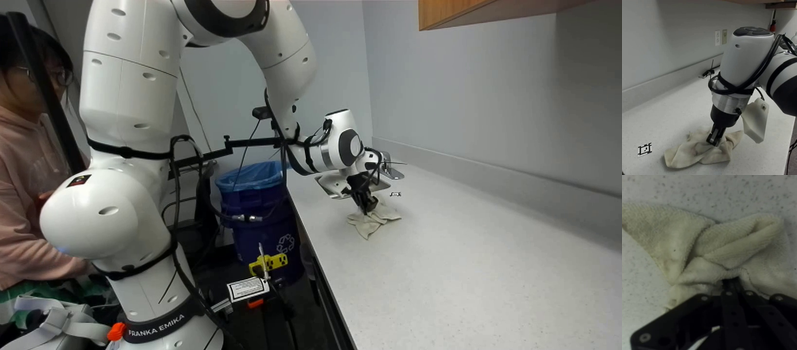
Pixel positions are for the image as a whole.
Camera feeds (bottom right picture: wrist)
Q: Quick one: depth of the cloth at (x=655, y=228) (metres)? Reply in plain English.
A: The distance from the camera to the cloth at (x=655, y=228) is 0.139 metres.
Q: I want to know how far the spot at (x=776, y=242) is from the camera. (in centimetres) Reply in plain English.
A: The distance between the lens and the spot at (x=776, y=242) is 15.1 centimetres.
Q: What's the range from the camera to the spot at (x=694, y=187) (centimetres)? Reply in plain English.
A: Measured from the camera, the spot at (x=694, y=187) is 13.1 centimetres away.
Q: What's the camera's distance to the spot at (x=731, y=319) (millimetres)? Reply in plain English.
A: The distance between the lens and the spot at (x=731, y=319) is 94 millimetres.
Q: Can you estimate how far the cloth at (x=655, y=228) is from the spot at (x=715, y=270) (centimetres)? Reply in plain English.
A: Measured in 3D, the distance from the spot at (x=715, y=270) to the cloth at (x=655, y=228) is 5.9 centimetres.
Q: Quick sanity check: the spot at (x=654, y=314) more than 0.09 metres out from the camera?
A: Yes.
